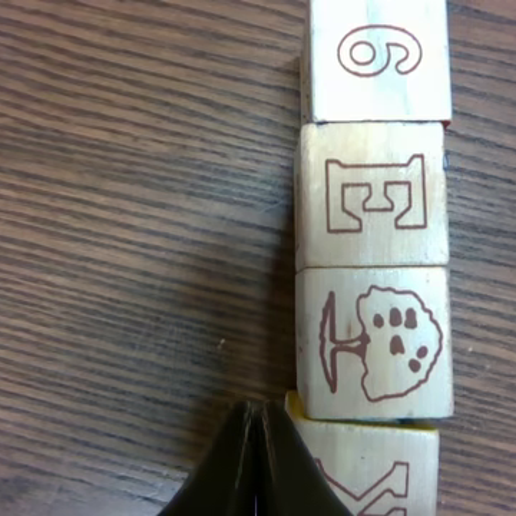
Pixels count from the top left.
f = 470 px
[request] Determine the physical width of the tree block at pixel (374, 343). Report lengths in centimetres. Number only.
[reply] 3.1
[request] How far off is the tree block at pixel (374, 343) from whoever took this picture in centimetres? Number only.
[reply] 9.3
